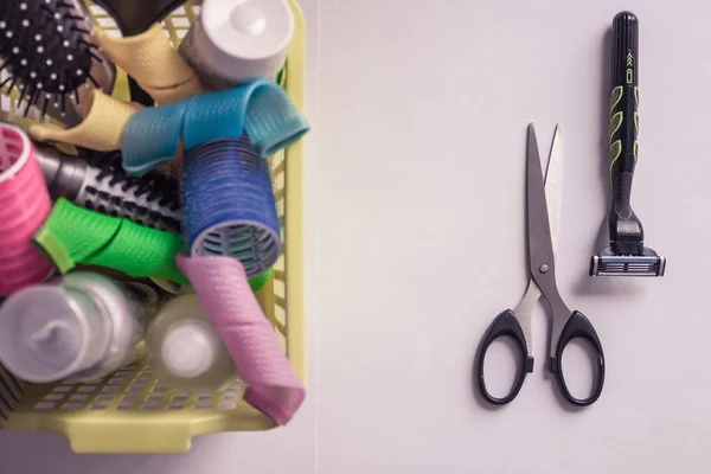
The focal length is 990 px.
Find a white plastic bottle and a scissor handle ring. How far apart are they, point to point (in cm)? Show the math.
White plastic bottle: pixel (187, 347), depth ≈ 43.7 cm
Scissor handle ring: pixel (519, 339), depth ≈ 56.0 cm
Gap across the image ≈ 16.7 cm
Depth gap = 56.0 − 43.7 = 12.3 cm
Total distance = √(gap across the image² + depth gap²) = √(16.7² + 12.3²) = 20.7 cm
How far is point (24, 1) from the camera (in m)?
0.42
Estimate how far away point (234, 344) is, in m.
0.43
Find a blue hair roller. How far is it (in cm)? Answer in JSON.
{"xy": [211, 125], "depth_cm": 43.5}
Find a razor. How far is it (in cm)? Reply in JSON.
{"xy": [623, 164], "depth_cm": 55.4}
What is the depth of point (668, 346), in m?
0.58
